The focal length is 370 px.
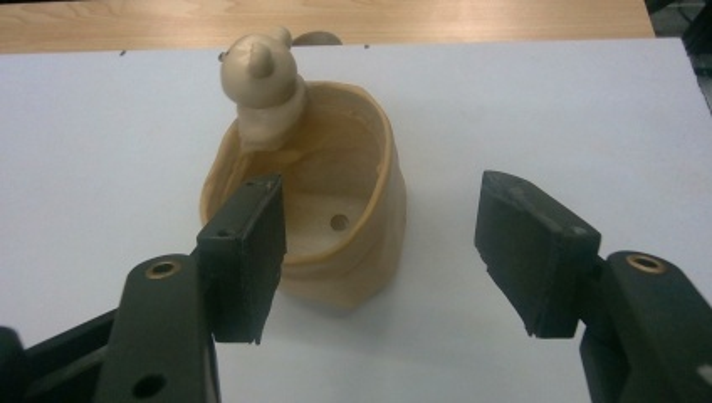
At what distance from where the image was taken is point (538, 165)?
0.20 m

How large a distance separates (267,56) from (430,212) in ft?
0.39

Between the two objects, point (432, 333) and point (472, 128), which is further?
point (472, 128)

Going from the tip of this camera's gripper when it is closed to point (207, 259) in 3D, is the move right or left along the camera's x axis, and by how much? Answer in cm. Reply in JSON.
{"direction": "left", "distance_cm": 3.8}

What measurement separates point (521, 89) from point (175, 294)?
23.0 cm

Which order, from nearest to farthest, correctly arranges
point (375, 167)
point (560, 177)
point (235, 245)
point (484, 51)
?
point (235, 245)
point (375, 167)
point (560, 177)
point (484, 51)

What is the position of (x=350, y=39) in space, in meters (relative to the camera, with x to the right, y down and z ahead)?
(-0.004, -0.133, 0.299)

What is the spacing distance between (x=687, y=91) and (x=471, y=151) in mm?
132

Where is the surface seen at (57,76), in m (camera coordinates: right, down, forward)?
(-0.243, -0.102, 0.296)

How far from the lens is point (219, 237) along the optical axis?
72 millimetres

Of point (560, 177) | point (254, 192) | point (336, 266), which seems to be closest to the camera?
point (254, 192)

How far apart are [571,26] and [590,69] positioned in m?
0.07

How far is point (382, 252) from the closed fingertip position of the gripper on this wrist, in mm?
33

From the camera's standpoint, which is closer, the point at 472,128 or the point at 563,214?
the point at 563,214

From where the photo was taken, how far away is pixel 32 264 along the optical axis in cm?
21.6

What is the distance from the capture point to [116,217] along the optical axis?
22.4 centimetres

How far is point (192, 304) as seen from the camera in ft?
0.20

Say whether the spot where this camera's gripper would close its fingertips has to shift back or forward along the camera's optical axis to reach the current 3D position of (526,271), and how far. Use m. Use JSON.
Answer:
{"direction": "back", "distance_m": 0.030}

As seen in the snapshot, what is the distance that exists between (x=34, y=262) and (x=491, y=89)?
0.30 metres

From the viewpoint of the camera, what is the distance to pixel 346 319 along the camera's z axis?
0.18 meters

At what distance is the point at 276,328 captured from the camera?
0.18 meters

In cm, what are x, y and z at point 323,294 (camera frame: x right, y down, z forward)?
(-1.4, 4.0, 15.4)

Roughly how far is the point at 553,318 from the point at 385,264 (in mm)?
83

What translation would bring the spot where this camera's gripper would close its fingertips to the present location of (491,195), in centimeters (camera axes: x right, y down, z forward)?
(2.7, -0.8, -1.7)

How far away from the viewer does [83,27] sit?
14.10 inches

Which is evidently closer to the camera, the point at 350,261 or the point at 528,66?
the point at 350,261

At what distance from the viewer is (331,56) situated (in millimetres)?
264
